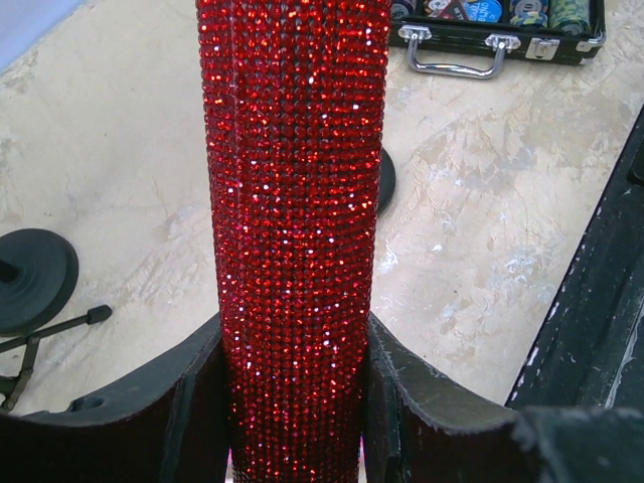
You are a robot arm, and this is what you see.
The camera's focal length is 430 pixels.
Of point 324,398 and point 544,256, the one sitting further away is point 544,256.
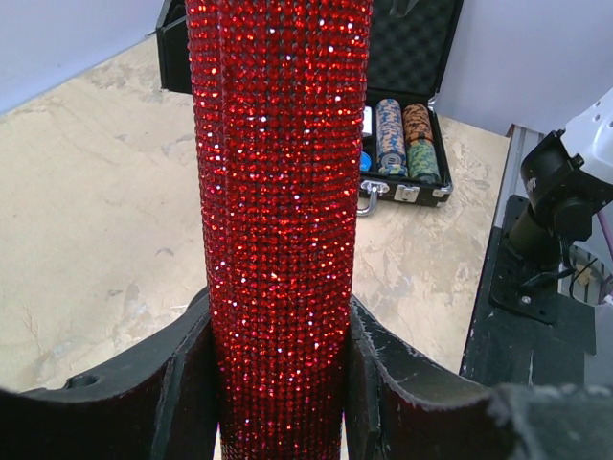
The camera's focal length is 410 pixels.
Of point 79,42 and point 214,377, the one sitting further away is point 79,42.
